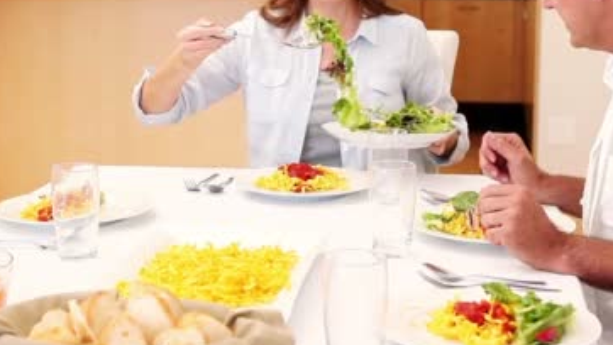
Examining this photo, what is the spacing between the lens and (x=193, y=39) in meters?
2.31

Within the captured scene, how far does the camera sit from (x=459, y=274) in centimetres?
164

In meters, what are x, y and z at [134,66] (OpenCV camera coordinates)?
(-0.68, -0.42, 4.36)

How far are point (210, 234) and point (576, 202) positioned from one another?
2.55ft

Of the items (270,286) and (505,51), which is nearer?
(270,286)

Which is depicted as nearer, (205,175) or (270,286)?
(270,286)

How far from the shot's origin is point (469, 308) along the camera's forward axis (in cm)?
139

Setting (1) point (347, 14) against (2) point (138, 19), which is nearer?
(1) point (347, 14)

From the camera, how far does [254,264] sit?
157 cm

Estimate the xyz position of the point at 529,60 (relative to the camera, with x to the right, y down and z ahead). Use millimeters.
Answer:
(1347, -681, 6683)

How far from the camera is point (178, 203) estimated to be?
208 cm

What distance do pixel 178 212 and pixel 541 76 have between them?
316 centimetres

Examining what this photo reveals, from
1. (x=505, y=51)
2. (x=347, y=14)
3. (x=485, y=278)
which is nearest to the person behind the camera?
(x=485, y=278)

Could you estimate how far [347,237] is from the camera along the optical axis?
185 centimetres

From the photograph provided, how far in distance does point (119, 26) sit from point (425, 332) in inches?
126

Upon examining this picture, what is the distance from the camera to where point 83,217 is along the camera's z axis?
1.69 meters

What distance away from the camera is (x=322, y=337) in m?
1.38

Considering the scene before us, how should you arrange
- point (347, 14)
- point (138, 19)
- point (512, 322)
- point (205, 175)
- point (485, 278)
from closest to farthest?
point (512, 322), point (485, 278), point (205, 175), point (347, 14), point (138, 19)

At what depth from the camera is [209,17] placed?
4265 mm

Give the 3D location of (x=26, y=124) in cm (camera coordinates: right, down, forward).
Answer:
(-113, -20, 449)

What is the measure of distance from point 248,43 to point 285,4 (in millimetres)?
136

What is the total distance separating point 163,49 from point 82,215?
8.84 feet

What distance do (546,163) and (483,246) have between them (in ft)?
10.7
